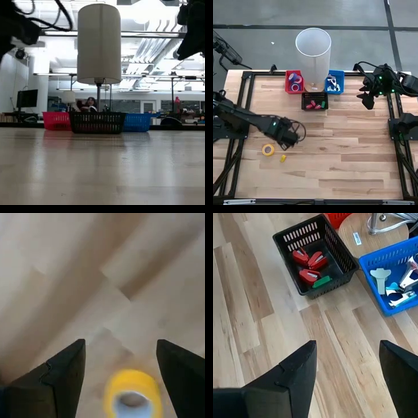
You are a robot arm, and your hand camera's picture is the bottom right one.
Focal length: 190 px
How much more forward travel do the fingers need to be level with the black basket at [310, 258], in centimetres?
roughly 30.7 cm
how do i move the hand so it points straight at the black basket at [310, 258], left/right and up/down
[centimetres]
left by 5.9 cm, then up by 3.1 cm
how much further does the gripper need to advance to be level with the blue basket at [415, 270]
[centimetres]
roughly 25.0 cm
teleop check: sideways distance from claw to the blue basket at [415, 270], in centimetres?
right by 14.0 cm
